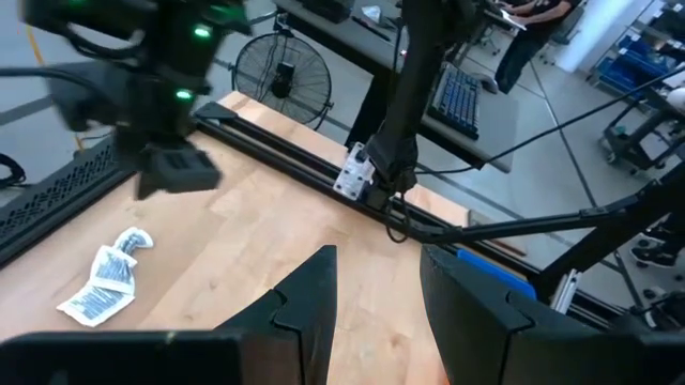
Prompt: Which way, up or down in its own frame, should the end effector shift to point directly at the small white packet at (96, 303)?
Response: down

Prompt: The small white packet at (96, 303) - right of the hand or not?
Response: no

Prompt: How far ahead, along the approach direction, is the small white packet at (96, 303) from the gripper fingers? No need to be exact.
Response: approx. 22 cm

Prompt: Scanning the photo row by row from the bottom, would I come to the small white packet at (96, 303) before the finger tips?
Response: yes

